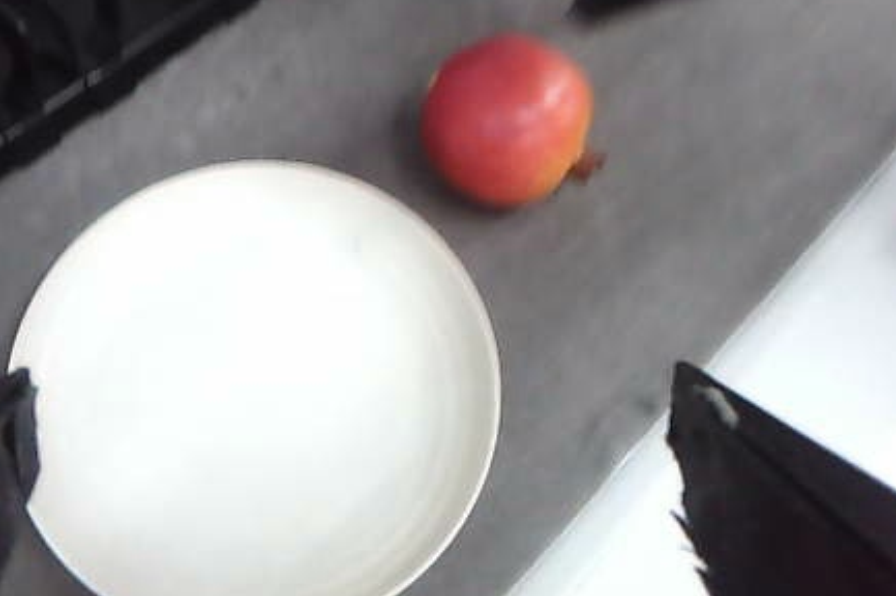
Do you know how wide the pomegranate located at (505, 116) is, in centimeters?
Best guess: 8.2 centimeters.
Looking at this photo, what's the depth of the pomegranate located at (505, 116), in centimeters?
It's about 42.9 centimeters away.
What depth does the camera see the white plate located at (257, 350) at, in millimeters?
Its depth is about 423 millimeters.
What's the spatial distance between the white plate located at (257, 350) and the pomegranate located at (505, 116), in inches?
About 6.1 inches apart.
